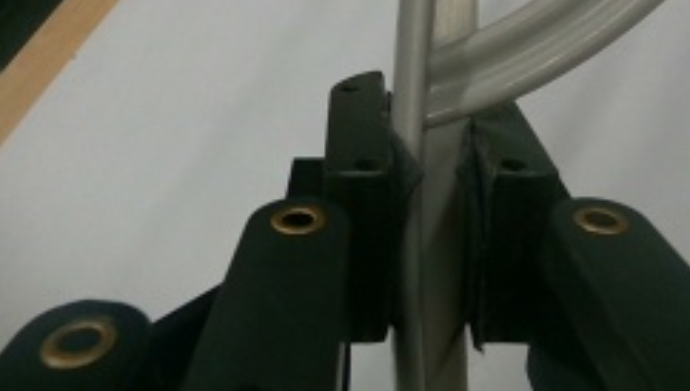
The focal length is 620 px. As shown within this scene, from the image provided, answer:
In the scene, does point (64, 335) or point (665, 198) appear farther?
point (665, 198)

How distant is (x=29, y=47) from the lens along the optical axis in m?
0.43

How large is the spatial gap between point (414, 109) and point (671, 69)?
15.4 centimetres

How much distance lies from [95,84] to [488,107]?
30.4 centimetres

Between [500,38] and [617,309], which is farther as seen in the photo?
[500,38]

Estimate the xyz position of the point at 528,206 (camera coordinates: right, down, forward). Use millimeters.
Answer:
(25, 1, 83)

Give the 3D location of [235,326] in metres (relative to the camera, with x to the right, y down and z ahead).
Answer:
(-0.011, 0.013, 0.063)

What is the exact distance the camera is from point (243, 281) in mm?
69

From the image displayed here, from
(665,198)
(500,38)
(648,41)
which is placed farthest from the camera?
(648,41)

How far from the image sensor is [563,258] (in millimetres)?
74

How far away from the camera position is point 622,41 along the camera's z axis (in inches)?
8.51

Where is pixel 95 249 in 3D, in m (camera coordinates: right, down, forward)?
(-0.111, 0.024, 0.283)

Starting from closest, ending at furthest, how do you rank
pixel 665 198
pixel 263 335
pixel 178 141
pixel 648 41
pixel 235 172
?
pixel 263 335
pixel 665 198
pixel 648 41
pixel 235 172
pixel 178 141

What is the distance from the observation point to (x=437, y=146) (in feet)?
0.31

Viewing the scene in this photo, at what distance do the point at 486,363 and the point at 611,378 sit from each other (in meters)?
0.13

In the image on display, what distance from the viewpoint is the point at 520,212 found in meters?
0.08

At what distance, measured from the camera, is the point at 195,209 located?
0.881ft

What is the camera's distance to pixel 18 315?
285mm

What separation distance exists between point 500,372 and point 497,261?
4.34 inches

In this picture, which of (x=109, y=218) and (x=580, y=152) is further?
(x=109, y=218)

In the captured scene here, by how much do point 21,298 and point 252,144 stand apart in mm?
127

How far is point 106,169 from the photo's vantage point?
0.31m

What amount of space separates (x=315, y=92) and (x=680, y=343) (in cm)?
22.5
